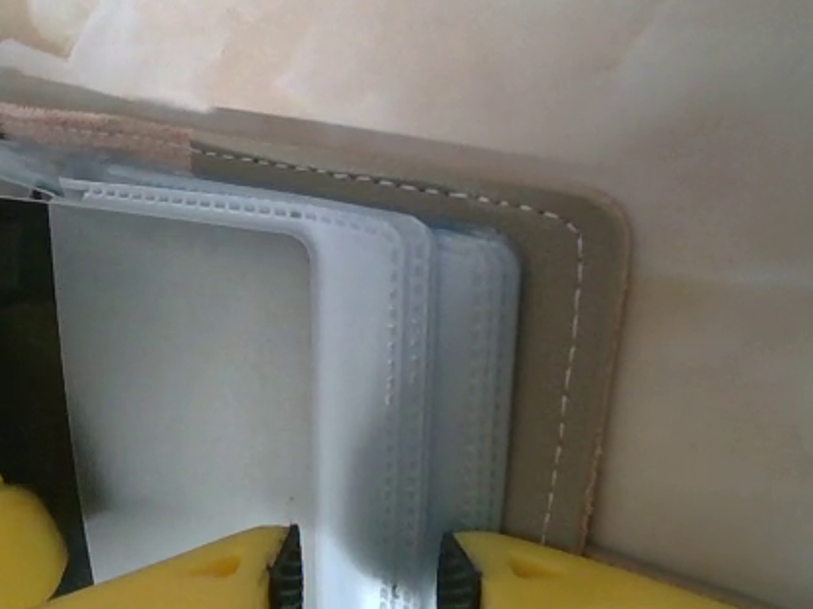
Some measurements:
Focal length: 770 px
[request] Measured only along the gripper's pointing direction, how far away from the fingertips is the dark card near (12, 345)? In cm, please.
[reply] ~3.0 cm
[request] Give the sideways, vertical and forward/back distances from the fingertips to the card holder near (561, 326). In cm, please.
[reply] 1.9 cm right, 3.2 cm up and 0.2 cm forward
[request] how far left-right is the dark card near (12, 345) relative to the hand
In cm, please.
[reply] 5.4 cm left
[request] What vertical jog, in the end effector's frame, puts the fingertips in line with the dark card near (12, 345)? In cm, please.
[reply] 1.3 cm up
